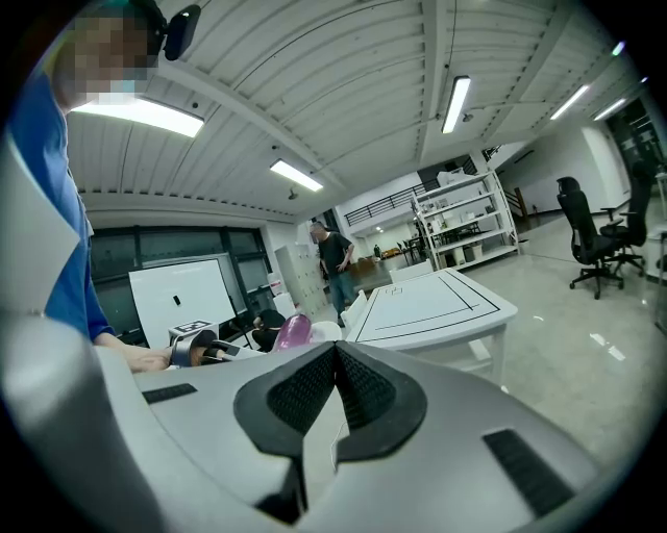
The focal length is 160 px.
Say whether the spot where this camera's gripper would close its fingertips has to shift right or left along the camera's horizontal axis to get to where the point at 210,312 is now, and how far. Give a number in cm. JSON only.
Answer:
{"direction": "left", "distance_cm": 158.6}

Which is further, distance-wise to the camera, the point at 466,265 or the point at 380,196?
the point at 380,196

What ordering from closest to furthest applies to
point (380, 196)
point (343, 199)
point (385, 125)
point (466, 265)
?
point (385, 125) → point (466, 265) → point (343, 199) → point (380, 196)

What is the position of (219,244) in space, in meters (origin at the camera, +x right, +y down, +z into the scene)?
(-2.360, -0.454, 2.696)

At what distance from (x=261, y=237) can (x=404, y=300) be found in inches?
145.45

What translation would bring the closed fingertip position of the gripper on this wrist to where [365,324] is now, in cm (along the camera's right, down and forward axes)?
(12.8, 20.0, 56.0)

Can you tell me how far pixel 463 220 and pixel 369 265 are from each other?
3808mm

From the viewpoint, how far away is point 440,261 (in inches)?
111.07

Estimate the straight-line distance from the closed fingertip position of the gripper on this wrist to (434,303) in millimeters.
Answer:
663

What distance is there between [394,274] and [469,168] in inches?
311.04

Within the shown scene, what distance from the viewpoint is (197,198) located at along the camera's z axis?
6.481 ft

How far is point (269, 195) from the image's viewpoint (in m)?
2.92

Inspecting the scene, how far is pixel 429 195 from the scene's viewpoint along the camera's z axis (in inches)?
109.88

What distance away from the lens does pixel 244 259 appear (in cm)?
306.9

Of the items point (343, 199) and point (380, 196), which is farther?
point (380, 196)

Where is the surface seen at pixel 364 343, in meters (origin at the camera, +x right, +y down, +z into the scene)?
(0.092, 0.268, 0.518)

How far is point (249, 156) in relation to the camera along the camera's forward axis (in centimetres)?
173.5

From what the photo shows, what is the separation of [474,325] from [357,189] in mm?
3986

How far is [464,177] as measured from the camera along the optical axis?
2.53m

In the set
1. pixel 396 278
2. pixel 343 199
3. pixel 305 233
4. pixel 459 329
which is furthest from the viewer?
pixel 305 233

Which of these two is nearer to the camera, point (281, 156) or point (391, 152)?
point (281, 156)

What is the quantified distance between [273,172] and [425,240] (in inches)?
131.97

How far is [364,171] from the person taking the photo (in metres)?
3.20

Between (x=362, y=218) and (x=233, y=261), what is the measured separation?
191.43 inches

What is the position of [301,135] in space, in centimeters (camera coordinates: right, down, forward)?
(-48.8, -177.1, 173.8)

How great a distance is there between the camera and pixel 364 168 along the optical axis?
3.07 metres

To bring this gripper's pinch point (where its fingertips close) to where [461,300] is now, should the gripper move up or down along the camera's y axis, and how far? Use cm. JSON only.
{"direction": "down", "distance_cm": 7.9}
